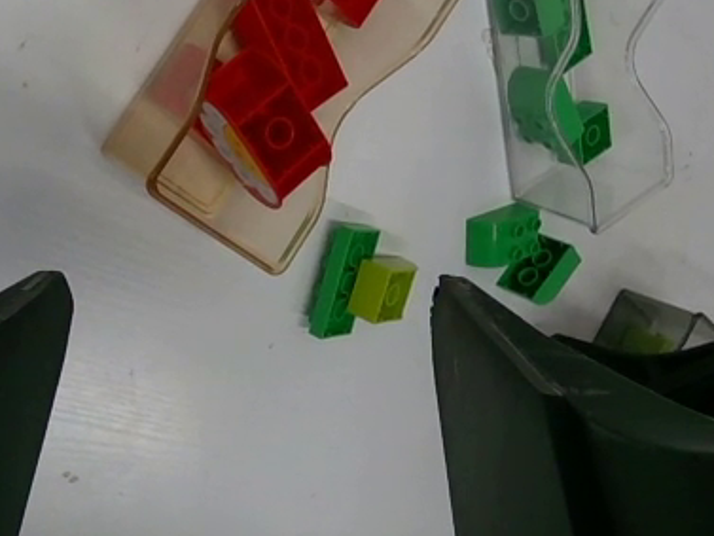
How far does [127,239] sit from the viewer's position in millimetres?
342

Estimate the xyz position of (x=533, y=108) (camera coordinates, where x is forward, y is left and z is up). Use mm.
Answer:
(458, -105, 96)

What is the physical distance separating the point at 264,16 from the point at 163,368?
0.184 meters

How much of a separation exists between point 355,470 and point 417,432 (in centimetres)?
5.4

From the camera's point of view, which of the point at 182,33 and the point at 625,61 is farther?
the point at 625,61

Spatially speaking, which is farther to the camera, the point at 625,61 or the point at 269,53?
the point at 625,61

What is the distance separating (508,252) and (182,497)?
249 mm

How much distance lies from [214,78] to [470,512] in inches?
8.68

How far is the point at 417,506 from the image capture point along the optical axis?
1.811 ft

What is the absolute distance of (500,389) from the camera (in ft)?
0.323

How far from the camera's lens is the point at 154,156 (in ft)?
1.099

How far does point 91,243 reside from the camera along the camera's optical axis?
0.331 m

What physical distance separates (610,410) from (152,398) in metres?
0.329

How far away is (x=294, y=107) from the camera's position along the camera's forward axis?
11.88 inches

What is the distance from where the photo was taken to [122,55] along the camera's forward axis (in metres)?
0.311

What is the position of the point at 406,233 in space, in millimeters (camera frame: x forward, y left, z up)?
(457, -29, 21)

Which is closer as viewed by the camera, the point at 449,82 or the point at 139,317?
the point at 139,317

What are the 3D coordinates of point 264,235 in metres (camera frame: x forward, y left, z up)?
(0.382, 0.048, 0.017)

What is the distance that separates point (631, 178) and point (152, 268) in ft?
1.031

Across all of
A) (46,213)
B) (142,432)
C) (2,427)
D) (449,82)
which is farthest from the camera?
(449,82)

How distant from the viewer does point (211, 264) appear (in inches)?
14.79

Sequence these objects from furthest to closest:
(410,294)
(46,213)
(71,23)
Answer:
(410,294) > (46,213) > (71,23)

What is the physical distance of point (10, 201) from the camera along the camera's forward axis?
30.2cm
